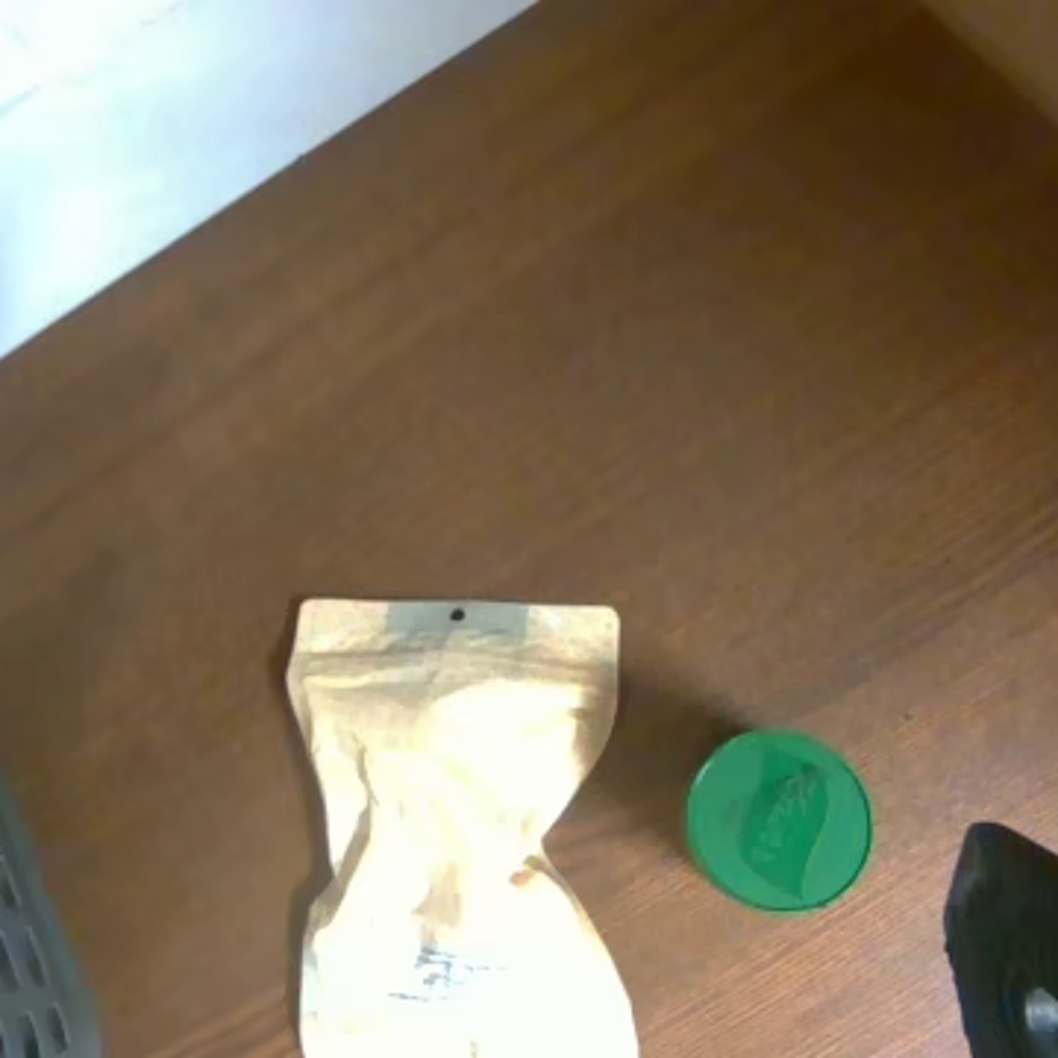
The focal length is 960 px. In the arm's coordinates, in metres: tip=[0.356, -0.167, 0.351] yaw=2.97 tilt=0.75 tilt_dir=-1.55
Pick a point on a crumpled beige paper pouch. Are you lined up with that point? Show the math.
Crumpled beige paper pouch: pixel (456, 824)
Where the gripper would land if lowered straight down: (605, 834)
Error right in the image ≈ -0.062 m
Error up in the image ≈ 0.005 m
Image right, in the arm's axes = (cos(yaw), sin(yaw)) = (cos(2.97), sin(2.97)) = (-0.985, 0.171)
Image up, in the arm's axes = (-sin(yaw), cos(yaw)) = (-0.171, -0.985)
Move = error right × image right + error up × image up = -0.062 × (-0.985, 0.171) + 0.005 × (-0.171, -0.985) = (0.060, -0.016) m
New position = tip + move = (0.356, -0.167) + (0.060, -0.016) = (0.416, -0.183) m
Distance to move = √(0.060² + (-0.016)²) = 0.062 m
Lined up (within 0.02 m)? 0.062 ≥ 0.02, so no
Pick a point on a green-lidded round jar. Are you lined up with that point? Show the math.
Green-lidded round jar: pixel (780, 818)
Where the gripper would land if lowered straight down: (605, 834)
Error right in the image ≈ 0.067 m
Error up in the image ≈ 0.007 m
Image right, in the arm's axes = (cos(yaw), sin(yaw)) = (cos(2.97), sin(2.97)) = (-0.985, 0.171)
Image up, in the arm's axes = (-sin(yaw), cos(yaw)) = (-0.171, -0.985)
Move = error right × image right + error up × image up = 0.067 × (-0.985, 0.171) + 0.007 × (-0.171, -0.985) = (-0.067, 0.005) m
New position = tip + move = (0.356, -0.167) + (-0.067, 0.005) = (0.289, -0.162) m
Distance to move = √((-0.067)² + 0.005²) = 0.067 m
Lined up (within 0.02 m)? 0.067 ≥ 0.02, so no
